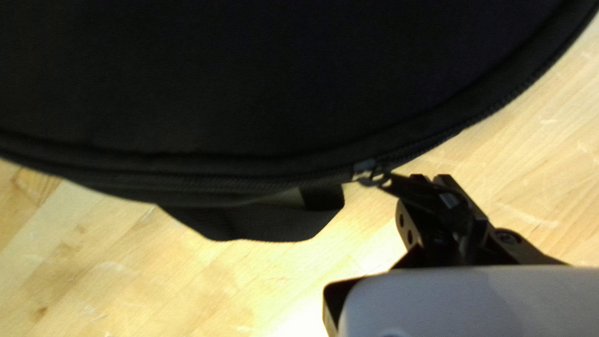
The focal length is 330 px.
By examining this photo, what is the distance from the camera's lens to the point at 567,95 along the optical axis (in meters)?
0.18

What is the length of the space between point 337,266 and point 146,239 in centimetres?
13.6

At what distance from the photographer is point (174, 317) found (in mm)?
236

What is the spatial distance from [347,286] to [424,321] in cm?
3.6

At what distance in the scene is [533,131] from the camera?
7.39 inches

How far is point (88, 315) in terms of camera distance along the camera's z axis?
0.24 metres

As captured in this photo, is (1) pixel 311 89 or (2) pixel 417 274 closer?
(2) pixel 417 274

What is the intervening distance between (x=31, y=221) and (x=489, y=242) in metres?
0.29

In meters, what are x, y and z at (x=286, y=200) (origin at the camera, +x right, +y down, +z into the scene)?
(-0.007, 0.016, 0.203)

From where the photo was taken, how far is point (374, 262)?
0.21 m

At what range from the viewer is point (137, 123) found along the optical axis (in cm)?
11.7

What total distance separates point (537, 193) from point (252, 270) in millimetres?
186

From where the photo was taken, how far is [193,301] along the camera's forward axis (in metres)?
0.23

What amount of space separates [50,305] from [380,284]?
280 millimetres

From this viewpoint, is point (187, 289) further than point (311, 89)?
Yes

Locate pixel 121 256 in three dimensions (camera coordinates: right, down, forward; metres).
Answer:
(-0.127, 0.059, 0.234)

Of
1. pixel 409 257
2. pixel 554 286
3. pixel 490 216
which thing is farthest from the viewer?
pixel 490 216

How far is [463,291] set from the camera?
0.236 feet

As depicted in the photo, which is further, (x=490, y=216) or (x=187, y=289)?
(x=187, y=289)

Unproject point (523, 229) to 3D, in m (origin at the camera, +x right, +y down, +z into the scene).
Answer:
(0.139, 0.033, 0.197)

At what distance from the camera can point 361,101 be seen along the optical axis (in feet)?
0.38

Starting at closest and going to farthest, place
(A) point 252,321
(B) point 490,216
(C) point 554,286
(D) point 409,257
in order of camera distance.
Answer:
(C) point 554,286
(D) point 409,257
(B) point 490,216
(A) point 252,321

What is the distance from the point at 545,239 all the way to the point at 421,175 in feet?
0.38
